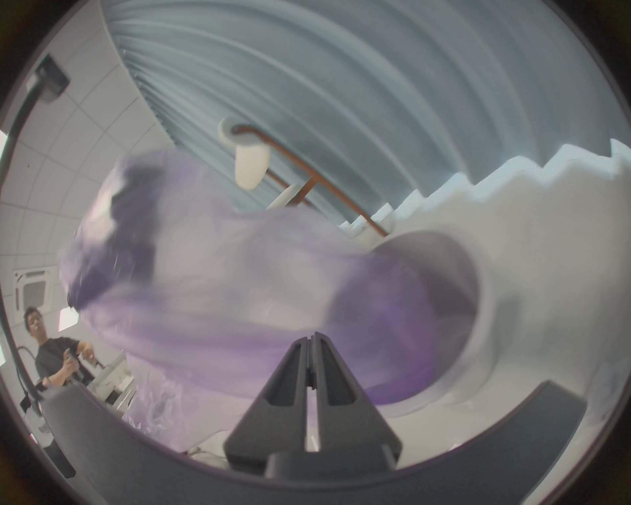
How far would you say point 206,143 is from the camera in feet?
4.193

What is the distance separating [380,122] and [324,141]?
25.9 cm

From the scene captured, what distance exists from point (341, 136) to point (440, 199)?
448mm

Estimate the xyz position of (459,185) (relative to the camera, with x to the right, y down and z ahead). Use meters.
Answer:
(0.513, -0.238, 0.456)

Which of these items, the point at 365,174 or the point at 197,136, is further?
the point at 197,136

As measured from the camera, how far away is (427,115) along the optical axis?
312 mm

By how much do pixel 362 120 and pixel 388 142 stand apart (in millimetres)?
111

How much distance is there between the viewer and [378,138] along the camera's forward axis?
0.473 m

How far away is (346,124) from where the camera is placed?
540 millimetres

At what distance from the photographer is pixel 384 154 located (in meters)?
0.578

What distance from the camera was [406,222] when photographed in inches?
25.09

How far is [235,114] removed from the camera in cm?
74.3

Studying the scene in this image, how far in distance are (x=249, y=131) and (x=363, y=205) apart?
637 millimetres

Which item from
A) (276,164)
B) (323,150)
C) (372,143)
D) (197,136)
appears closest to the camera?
(372,143)

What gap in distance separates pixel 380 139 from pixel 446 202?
0.316 meters

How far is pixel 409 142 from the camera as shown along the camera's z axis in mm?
445

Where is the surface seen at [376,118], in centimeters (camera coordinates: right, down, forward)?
(19.6, -42.4, 42.7)

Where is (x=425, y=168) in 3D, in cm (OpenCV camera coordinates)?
(38.4, -29.3, 48.2)

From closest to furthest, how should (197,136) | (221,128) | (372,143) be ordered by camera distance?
1. (221,128)
2. (372,143)
3. (197,136)

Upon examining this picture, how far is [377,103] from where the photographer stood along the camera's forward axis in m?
0.393

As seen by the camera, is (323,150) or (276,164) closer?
(323,150)

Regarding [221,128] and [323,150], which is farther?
[323,150]

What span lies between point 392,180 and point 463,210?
31.4cm
